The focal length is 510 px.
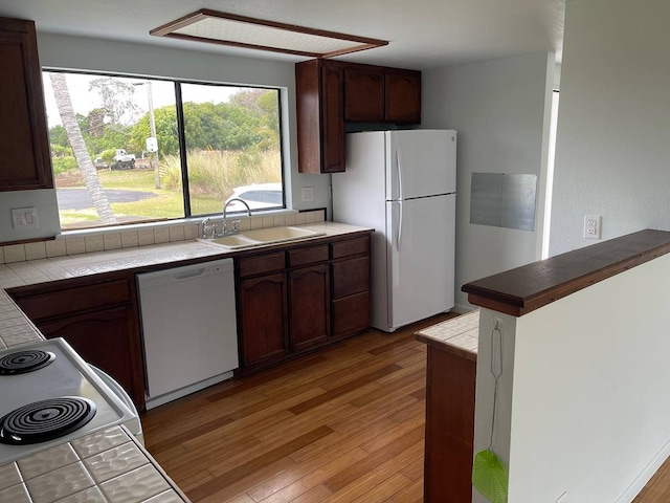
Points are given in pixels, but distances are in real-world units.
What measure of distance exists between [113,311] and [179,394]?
0.74m

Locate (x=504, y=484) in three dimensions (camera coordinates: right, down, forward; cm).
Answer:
(47, 65, 141)

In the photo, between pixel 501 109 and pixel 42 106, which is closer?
pixel 42 106

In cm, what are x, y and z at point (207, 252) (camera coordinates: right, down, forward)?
(-81, 0, 325)

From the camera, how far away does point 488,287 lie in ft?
4.58

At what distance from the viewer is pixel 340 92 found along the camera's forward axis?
13.4 ft

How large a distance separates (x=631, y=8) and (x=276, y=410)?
275cm

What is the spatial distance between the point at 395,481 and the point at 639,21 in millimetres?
2371

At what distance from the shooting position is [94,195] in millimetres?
3352

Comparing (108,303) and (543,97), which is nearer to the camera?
(108,303)

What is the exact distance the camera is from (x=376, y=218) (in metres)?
4.13

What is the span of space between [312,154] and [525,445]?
3.06 meters

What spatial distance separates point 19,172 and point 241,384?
180cm

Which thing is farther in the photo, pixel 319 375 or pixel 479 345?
pixel 319 375

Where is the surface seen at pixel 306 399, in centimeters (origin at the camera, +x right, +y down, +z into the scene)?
(-18, 92, 316)

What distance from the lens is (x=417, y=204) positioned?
13.5ft

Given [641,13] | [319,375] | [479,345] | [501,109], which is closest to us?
[479,345]

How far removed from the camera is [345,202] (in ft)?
14.4

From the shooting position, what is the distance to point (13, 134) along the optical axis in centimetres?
266

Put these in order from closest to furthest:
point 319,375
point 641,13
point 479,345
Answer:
1. point 479,345
2. point 641,13
3. point 319,375

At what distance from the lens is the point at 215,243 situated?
3.48 m

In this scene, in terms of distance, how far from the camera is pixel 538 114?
13.0 ft

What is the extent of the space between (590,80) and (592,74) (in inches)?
0.9
